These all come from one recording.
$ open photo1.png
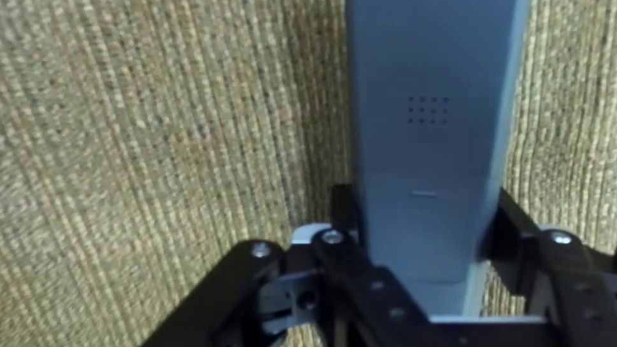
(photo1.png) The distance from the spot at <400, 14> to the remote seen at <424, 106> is 25 mm.
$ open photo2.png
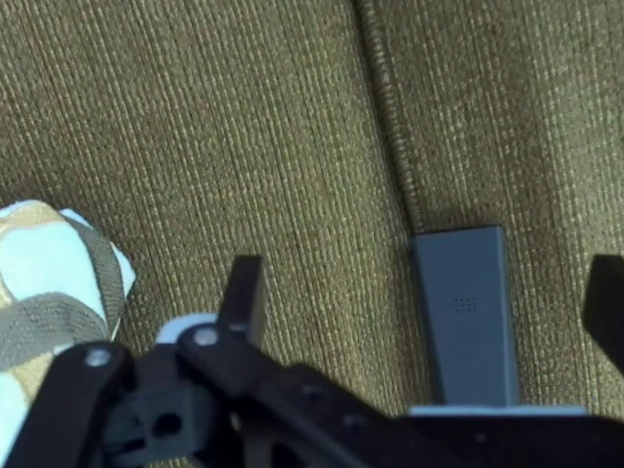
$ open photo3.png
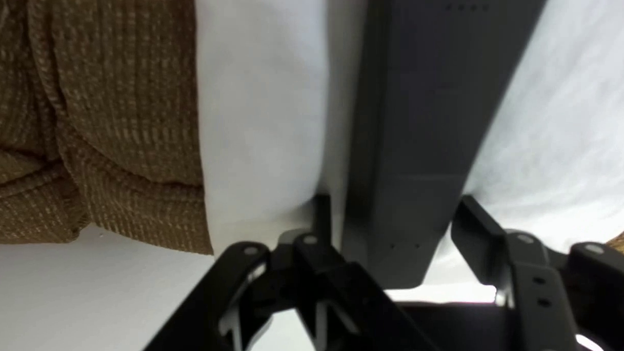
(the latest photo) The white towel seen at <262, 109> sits 125 mm from the camera.
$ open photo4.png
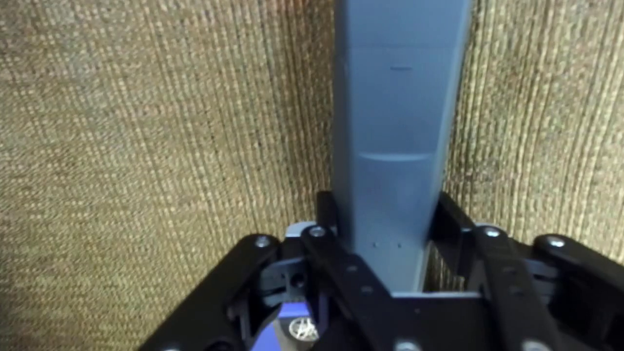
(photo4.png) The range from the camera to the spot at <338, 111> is 124 mm.
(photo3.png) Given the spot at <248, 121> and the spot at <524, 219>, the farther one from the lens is the spot at <524, 219>.
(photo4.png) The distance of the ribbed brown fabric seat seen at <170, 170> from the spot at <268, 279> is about 88 mm.
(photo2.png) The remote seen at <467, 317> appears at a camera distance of 303 mm.
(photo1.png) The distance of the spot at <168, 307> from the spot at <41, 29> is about 96 mm.
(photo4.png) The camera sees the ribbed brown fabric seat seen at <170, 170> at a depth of 172 mm.
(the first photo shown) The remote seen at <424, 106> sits 119 mm from the camera.
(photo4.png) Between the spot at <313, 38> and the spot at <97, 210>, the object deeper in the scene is the spot at <97, 210>.
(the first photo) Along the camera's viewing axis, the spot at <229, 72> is 136 mm out.
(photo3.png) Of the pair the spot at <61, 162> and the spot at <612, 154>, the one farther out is the spot at <61, 162>.
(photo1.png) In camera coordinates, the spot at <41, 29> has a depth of 128 mm.
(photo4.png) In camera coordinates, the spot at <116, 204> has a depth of 183 mm.
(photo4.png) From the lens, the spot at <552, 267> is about 113 mm away.
